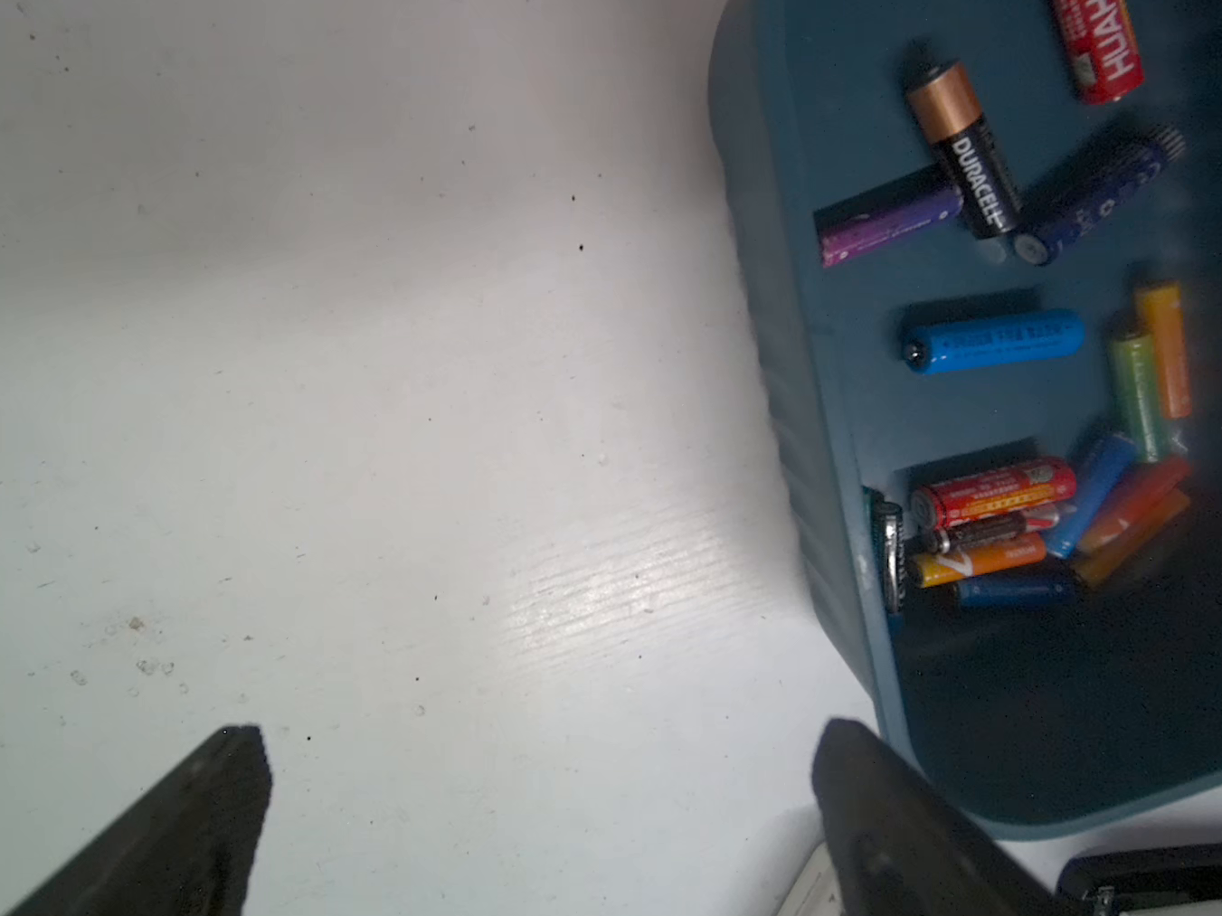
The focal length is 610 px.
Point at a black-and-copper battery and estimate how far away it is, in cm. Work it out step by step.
Position in the image: (944, 101)
Edges: (929, 71), (1007, 234)
Size in pixels = √((1007 − 929)² + (234 − 71)²) = 181 px
Actual size ≈ 5.0 cm
Distance from the camera = focal length × actual size / size in pixels = 610 × 5.0 / 181 = 16.9 cm
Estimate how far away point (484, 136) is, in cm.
17.3
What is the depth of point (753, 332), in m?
0.193
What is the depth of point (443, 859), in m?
0.229
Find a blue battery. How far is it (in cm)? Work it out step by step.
Position in the image: (1040, 335)
Edges: (903, 354), (1085, 329)
Size in pixels = √((1085 − 903)² + (354 − 329)²) = 184 px
Actual size ≈ 5.5 cm
Distance from the camera = focal length × actual size / size in pixels = 610 × 5.5 / 184 = 18.2 cm
